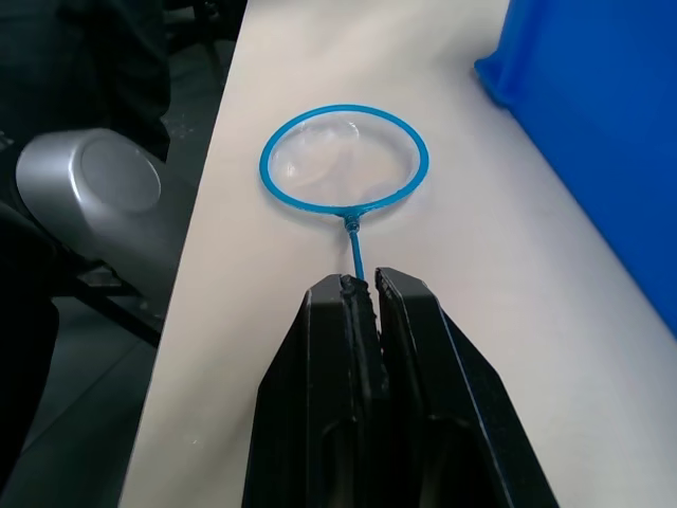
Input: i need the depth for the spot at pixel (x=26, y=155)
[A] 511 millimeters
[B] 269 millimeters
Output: B
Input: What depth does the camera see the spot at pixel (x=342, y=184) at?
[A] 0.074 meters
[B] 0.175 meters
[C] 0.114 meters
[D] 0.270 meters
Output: B
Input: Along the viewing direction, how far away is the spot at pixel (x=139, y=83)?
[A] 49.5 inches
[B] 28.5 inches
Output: B
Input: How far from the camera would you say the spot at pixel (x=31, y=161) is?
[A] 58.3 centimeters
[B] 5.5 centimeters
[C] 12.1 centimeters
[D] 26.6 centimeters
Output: D
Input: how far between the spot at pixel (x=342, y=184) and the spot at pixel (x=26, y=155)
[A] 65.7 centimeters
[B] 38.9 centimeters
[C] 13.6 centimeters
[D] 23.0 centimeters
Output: D
